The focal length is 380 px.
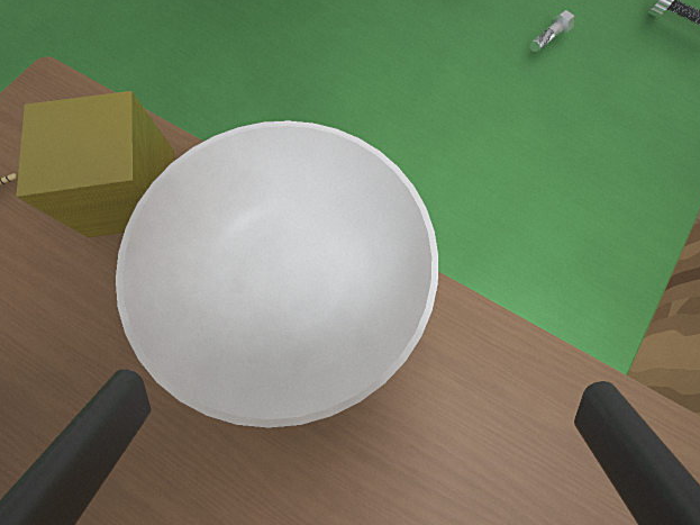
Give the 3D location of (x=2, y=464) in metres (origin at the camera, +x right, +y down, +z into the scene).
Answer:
(-0.166, 0.097, 0.181)

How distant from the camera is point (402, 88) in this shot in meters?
0.254

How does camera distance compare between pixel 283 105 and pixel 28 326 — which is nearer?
pixel 28 326

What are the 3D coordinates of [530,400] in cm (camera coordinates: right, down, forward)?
(9.3, 7.1, 19.5)

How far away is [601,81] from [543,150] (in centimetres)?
7.4

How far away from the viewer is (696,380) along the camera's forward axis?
1.942 feet

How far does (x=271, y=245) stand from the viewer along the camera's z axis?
8.39 inches

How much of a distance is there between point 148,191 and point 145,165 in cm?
2.0

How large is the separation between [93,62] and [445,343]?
0.954 feet

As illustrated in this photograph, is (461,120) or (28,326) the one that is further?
(461,120)

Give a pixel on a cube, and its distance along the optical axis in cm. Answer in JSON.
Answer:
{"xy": [90, 160], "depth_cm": 17.5}

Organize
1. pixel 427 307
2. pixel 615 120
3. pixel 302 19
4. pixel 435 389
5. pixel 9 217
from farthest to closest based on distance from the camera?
pixel 302 19 > pixel 615 120 > pixel 9 217 > pixel 435 389 > pixel 427 307

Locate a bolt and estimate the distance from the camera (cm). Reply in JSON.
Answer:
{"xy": [556, 29], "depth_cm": 26.0}

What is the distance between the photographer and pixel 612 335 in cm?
20.6

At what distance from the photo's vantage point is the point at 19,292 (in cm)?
20.6

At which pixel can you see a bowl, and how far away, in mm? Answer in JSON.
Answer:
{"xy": [276, 273], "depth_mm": 208}

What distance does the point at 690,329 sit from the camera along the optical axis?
0.667 metres

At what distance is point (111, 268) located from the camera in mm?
211

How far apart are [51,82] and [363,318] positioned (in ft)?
0.841

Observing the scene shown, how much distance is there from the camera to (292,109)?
24.7cm
